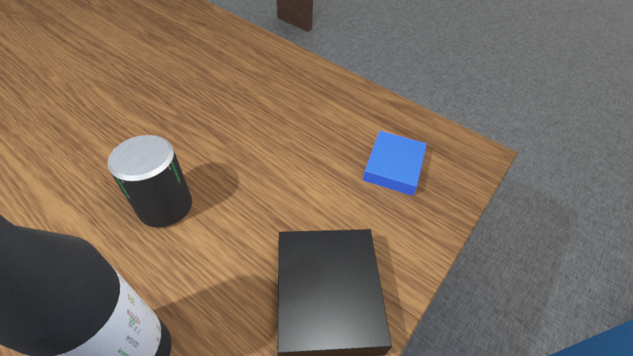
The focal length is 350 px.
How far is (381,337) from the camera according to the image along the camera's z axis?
369 millimetres

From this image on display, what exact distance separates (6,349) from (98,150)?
29.4 centimetres

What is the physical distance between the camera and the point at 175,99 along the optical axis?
2.151 ft

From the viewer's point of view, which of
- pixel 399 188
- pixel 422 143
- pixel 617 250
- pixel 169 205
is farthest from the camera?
pixel 617 250

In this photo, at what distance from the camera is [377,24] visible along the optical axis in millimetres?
2446

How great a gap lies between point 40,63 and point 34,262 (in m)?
0.69

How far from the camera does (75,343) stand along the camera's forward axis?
24.6 centimetres

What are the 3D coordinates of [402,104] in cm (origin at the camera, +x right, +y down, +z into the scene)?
(16.7, -14.2, 68.0)

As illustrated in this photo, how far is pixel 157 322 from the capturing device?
14.12 inches

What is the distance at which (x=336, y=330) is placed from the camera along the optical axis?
0.37 metres

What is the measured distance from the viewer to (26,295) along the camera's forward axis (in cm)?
20.7

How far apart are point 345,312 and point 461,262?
42.27 inches

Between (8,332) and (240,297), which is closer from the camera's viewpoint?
(8,332)

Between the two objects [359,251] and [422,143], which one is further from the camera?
[422,143]

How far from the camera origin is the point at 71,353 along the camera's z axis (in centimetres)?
25.1

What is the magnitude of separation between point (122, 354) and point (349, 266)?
0.24 m

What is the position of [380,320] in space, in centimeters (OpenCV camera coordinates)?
(7.0, 15.5, 38.0)

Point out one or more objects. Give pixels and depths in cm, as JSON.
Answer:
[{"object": "can", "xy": [151, 180], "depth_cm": 40.8}, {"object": "box", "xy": [395, 163], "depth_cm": 54.8}]
